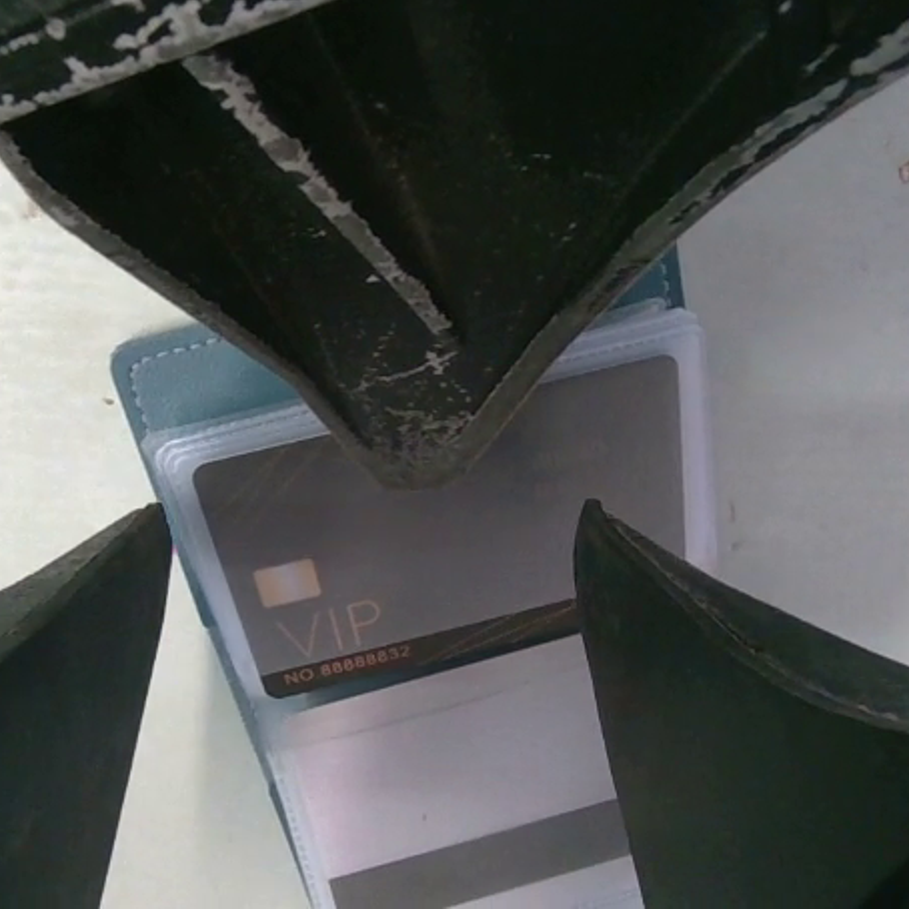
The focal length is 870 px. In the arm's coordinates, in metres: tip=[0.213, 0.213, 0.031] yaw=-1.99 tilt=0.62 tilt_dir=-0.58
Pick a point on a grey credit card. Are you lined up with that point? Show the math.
Grey credit card: at (385, 579)
Spot straight below the gripper: (356, 483)
Offset right in the image ≈ 0.004 m
Offset up in the image ≈ -0.014 m
Image right, in the arm's axes = (cos(yaw), sin(yaw)) = (cos(-1.99), sin(-1.99)) = (-0.407, -0.913)
Image up, in the arm's axes = (-sin(yaw), cos(yaw)) = (0.913, -0.407)
Move = offset right × image right + offset up × image up = 0.004 × (-0.407, -0.913) + (-0.014) × (0.913, -0.407) = (-0.014, 0.002) m
New position = tip + move = (0.213, 0.213) + (-0.014, 0.002) = (0.199, 0.215) m
Distance to move = √((-0.014)² + 0.002²) = 0.014 m
Lined up (within 0.02 m)? 0.014 < 0.02, so yes
